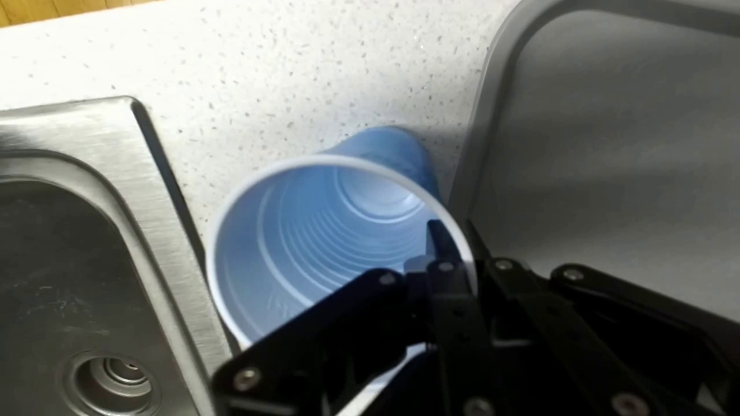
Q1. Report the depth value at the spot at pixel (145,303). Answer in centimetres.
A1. 30.2 centimetres

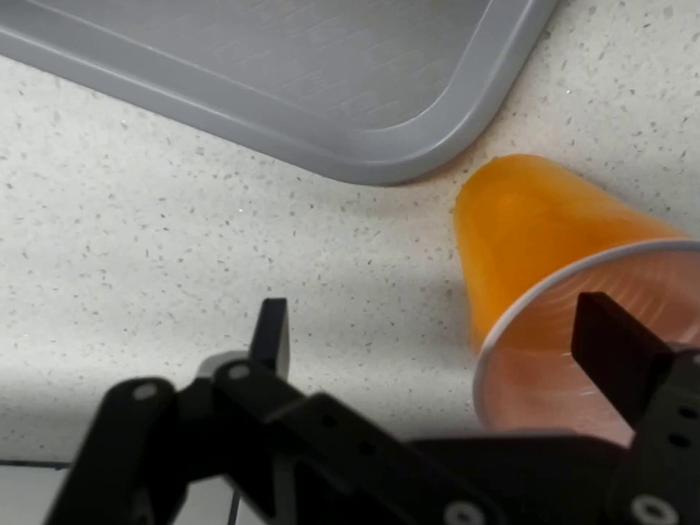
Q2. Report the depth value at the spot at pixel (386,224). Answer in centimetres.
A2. 26.8 centimetres

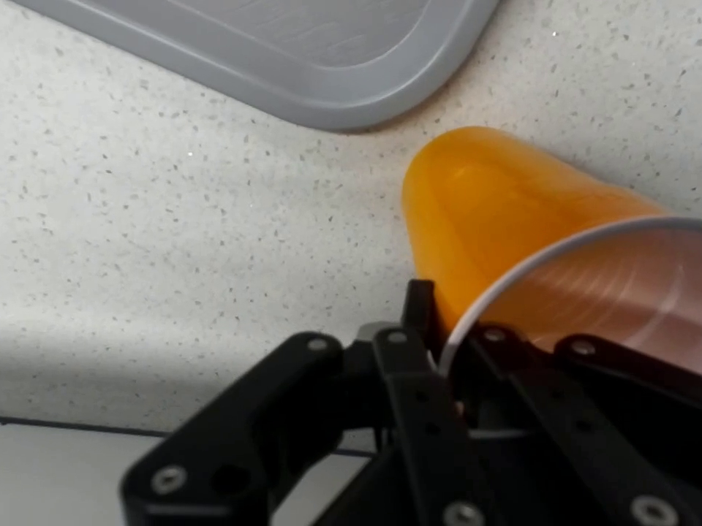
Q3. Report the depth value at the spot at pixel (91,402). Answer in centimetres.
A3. 32.6 centimetres

